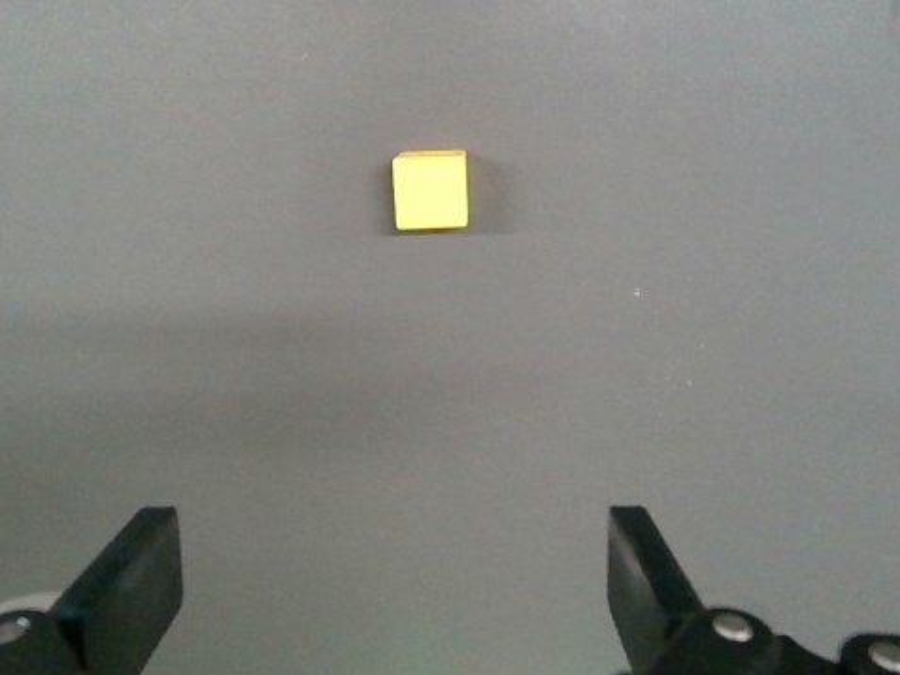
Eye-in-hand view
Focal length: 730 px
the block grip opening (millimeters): 53
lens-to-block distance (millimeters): 510
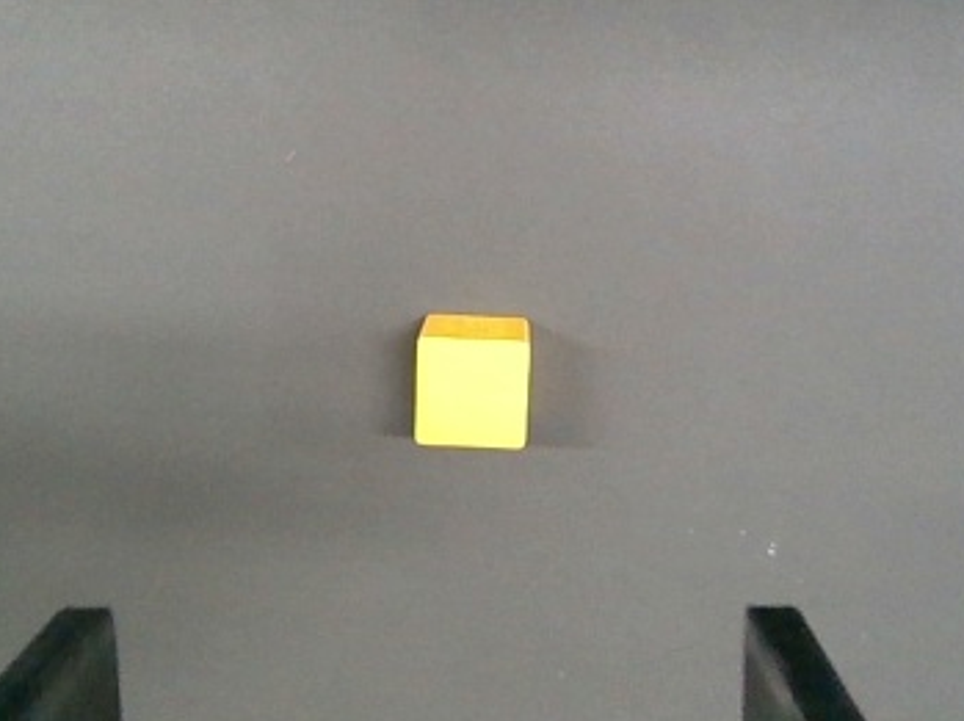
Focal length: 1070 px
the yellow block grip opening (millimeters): 53
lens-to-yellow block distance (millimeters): 479
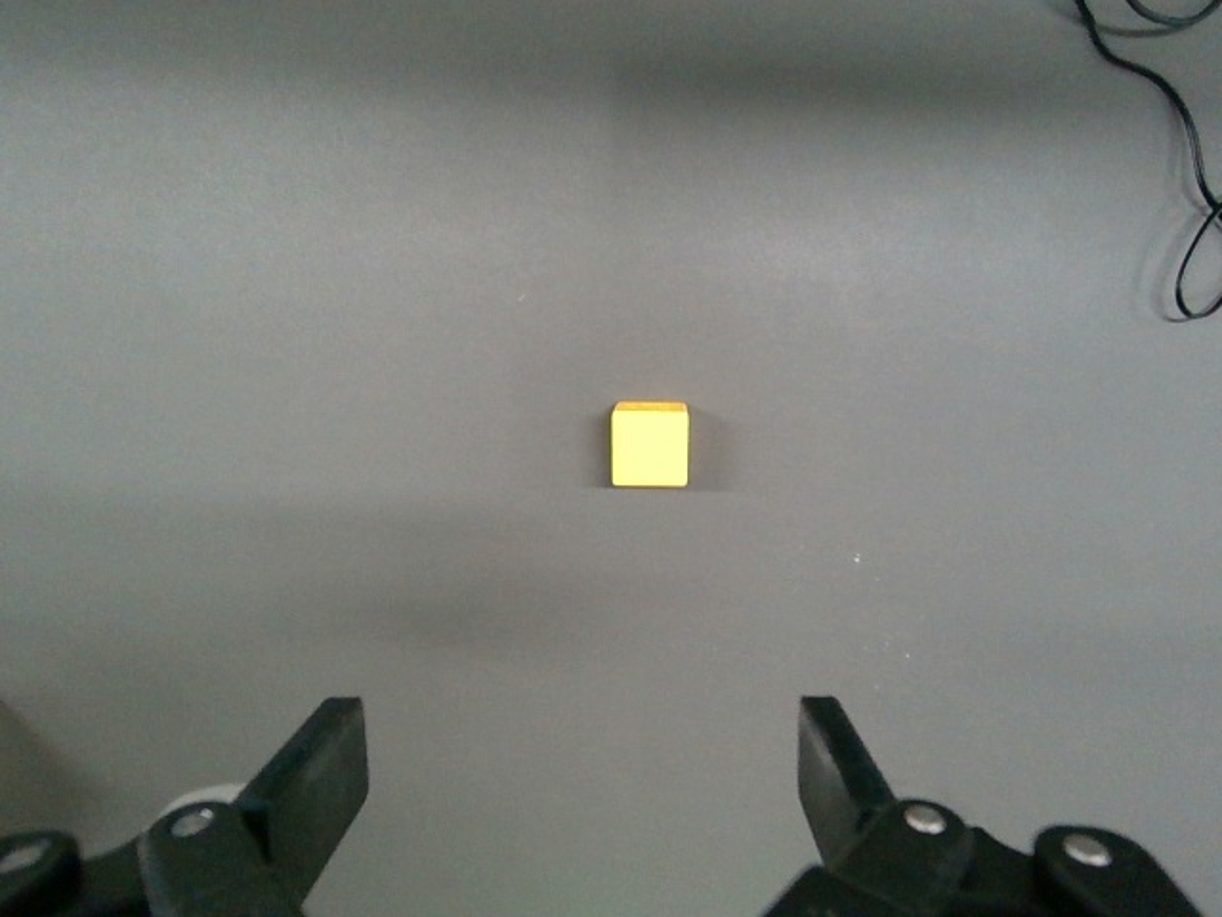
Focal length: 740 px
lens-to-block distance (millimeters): 490
